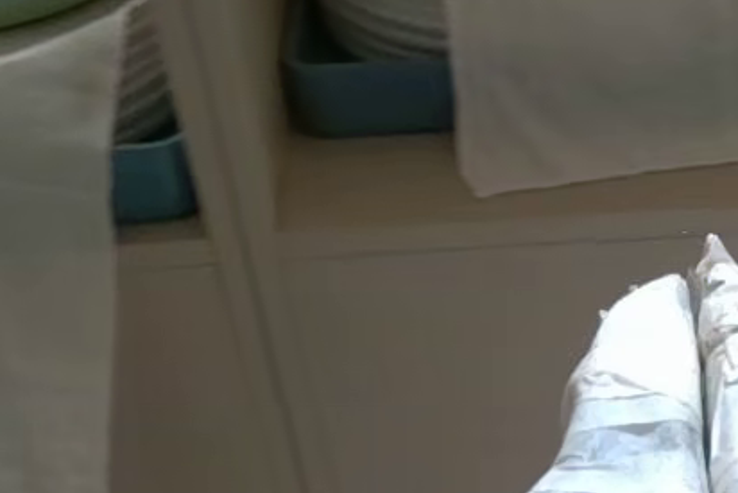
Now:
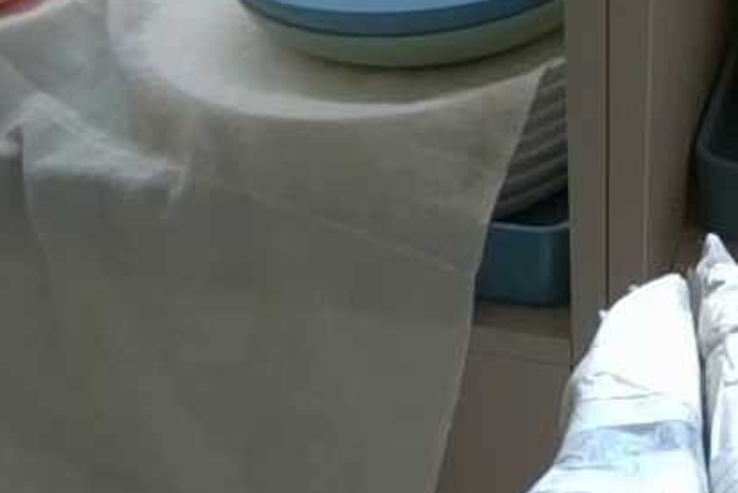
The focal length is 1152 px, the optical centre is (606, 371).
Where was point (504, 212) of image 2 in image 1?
[123, 139]
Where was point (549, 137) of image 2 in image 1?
[147, 70]
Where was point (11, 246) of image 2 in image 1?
out of view
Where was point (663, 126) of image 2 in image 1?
[244, 28]
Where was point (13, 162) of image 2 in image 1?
out of view
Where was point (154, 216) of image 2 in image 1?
out of view
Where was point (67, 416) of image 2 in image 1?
out of view
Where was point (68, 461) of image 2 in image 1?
out of view
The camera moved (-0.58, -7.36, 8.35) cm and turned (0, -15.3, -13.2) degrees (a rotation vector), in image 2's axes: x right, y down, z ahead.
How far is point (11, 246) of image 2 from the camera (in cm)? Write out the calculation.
Match in image 1: out of view, so can't triangulate
Estimated depth ≈ 52.7 cm
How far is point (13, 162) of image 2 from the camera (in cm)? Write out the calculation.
Match in image 1: out of view, so can't triangulate
Estimated depth ≈ 51.8 cm
